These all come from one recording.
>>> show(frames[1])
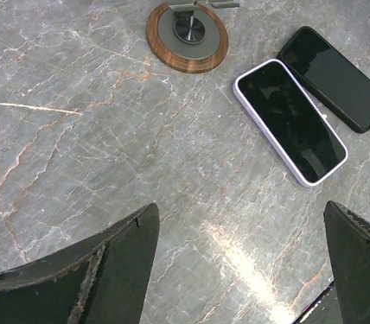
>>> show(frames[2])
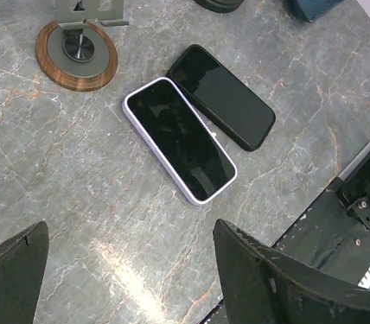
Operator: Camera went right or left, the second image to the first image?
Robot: Left.
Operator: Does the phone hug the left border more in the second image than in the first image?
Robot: Yes.
